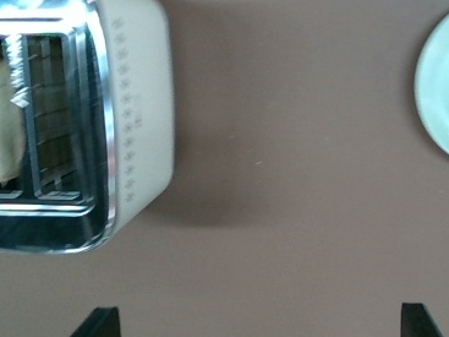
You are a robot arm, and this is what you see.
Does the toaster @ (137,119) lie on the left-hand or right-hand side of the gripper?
Left.
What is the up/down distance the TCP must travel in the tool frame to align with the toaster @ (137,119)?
Up: 5.3 cm.
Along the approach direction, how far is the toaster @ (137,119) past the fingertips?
28.9 cm.
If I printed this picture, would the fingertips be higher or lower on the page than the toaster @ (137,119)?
Lower.
